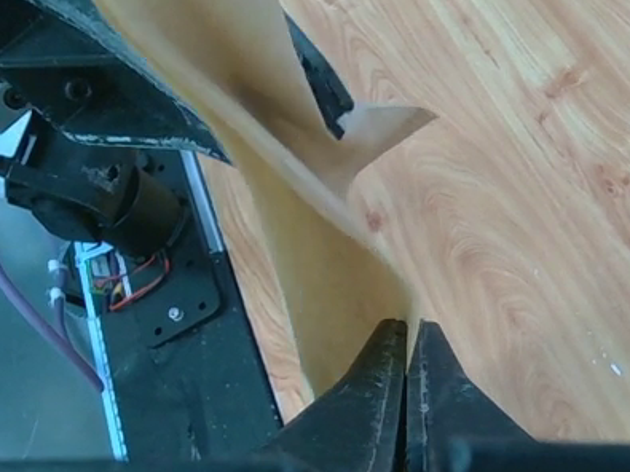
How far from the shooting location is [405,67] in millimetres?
546

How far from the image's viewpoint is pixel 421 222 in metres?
0.49

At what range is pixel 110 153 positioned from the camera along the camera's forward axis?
0.47 m

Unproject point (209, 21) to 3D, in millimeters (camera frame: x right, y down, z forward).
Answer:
(-18, -38, 127)

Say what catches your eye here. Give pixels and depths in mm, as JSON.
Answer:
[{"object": "filter", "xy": [201, 55], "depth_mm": 128}]

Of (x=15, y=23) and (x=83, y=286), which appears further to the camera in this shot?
(x=83, y=286)

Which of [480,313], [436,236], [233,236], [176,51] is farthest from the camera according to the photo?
[233,236]

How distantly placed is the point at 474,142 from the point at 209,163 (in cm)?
22.8

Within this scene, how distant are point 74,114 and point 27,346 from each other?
1.556ft

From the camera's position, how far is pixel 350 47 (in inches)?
22.83

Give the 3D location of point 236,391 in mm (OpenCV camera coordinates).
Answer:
(-53, 111, 496)

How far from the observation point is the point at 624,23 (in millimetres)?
474

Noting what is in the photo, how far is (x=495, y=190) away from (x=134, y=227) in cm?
26.4

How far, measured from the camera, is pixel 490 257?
0.45 meters

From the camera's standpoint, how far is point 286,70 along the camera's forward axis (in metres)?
0.14

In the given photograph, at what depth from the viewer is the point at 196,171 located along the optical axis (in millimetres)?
593

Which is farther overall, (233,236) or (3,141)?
(233,236)

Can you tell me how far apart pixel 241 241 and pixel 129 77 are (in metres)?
0.38
